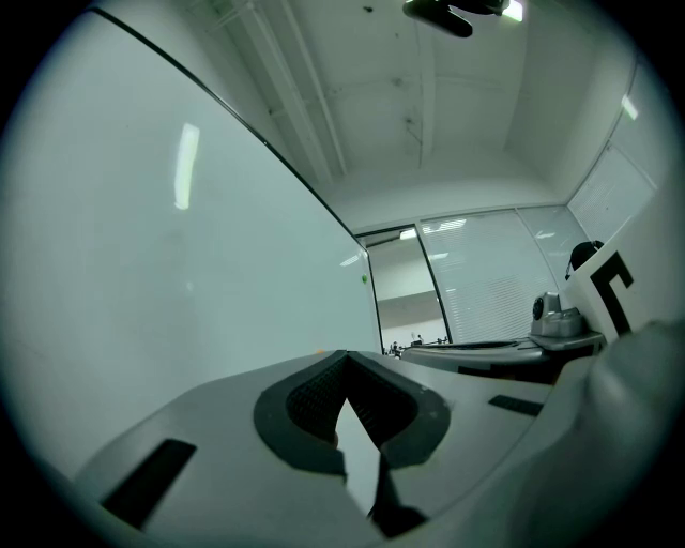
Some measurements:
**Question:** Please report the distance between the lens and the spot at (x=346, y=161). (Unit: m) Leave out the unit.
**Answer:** 1.947

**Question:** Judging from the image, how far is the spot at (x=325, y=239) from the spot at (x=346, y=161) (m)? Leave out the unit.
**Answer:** 2.117

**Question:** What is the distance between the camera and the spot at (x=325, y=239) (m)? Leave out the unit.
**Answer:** 0.401

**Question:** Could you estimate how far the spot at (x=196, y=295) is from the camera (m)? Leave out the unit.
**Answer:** 0.125

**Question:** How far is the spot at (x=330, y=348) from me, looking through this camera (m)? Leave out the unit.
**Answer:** 0.292

